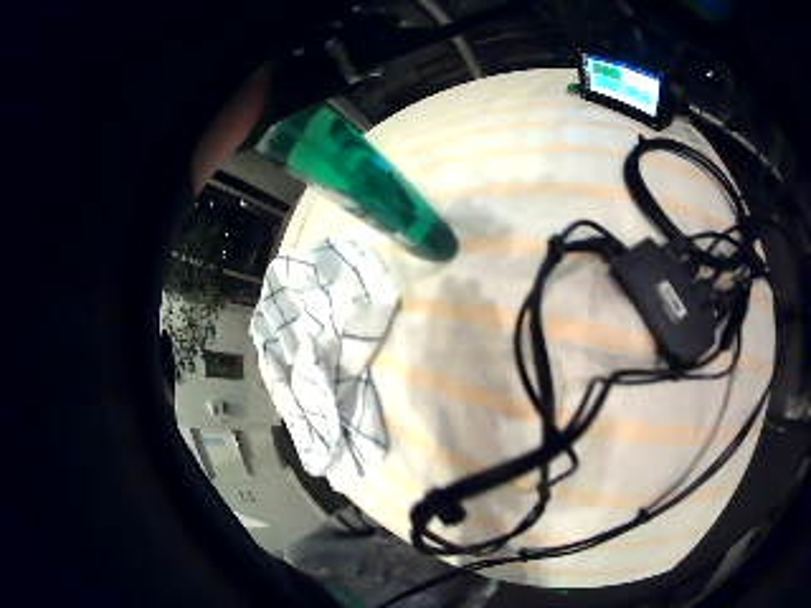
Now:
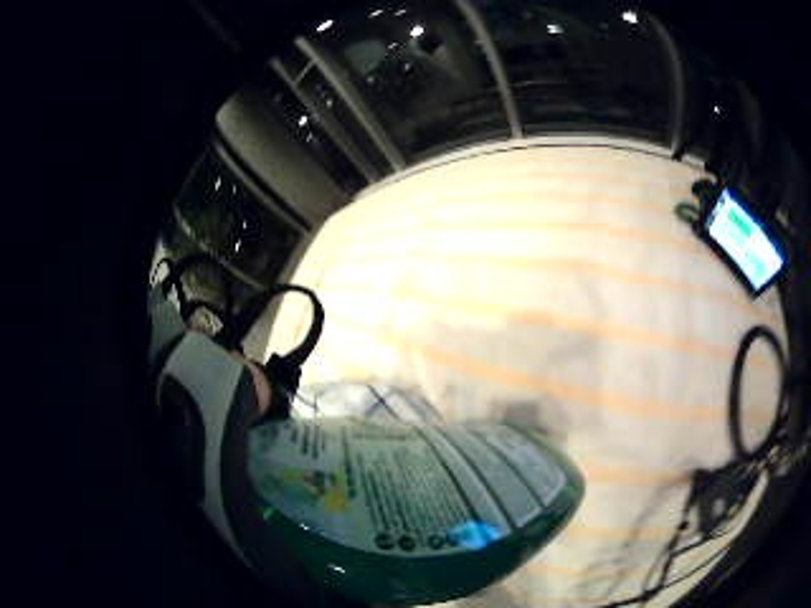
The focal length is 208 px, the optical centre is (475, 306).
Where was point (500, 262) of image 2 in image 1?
[420, 149]
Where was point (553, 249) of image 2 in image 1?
[455, 131]
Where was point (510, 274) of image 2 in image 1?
[424, 153]
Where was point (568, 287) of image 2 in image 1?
[460, 145]
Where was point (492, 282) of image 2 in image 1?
[413, 160]
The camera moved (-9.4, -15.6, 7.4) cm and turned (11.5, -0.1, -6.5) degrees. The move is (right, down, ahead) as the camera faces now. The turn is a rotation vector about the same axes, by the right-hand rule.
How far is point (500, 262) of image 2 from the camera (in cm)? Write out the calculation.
Same point in image 1: (420, 149)
Lens distortion: too large to triangulate
Estimated depth ≈ 24.6 cm
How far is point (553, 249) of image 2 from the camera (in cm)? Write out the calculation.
Same point in image 1: (455, 131)
Lens distortion: too large to triangulate
Estimated depth ≈ 22.7 cm
